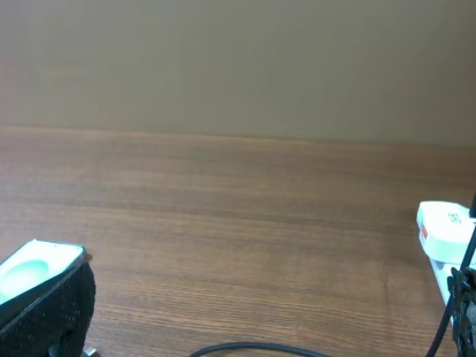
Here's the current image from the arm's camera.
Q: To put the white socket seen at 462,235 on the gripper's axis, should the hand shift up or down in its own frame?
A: In the gripper frame, pointing straight at the white socket seen at 462,235 requires the gripper to move down.
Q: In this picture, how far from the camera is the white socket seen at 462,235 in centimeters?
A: Somewhere near 32.2 centimetres.
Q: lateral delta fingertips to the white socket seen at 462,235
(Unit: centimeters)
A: For the white socket seen at 462,235: 16.2 centimetres to the right.
